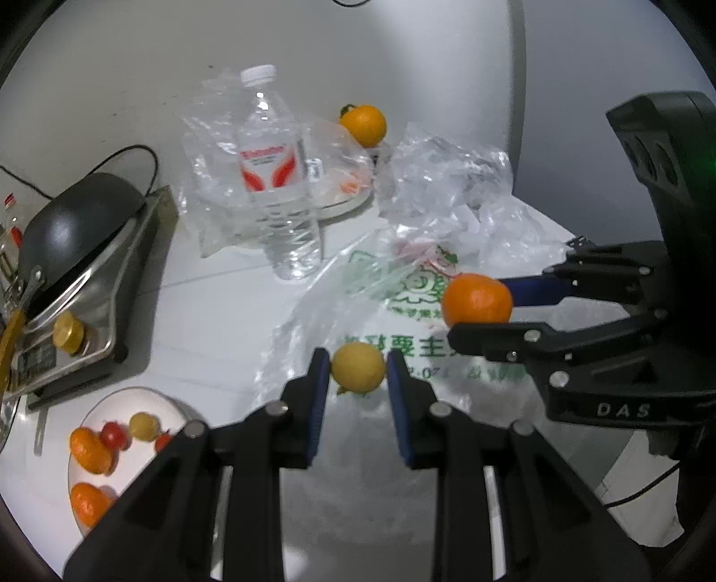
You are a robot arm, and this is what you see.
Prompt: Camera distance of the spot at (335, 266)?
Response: roughly 246 mm

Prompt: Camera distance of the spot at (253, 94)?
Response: roughly 186 mm

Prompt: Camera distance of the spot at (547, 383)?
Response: roughly 74 mm

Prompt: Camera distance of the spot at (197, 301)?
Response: roughly 289 mm

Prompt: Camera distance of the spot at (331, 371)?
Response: roughly 120 mm

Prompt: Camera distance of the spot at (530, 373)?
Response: roughly 91 mm

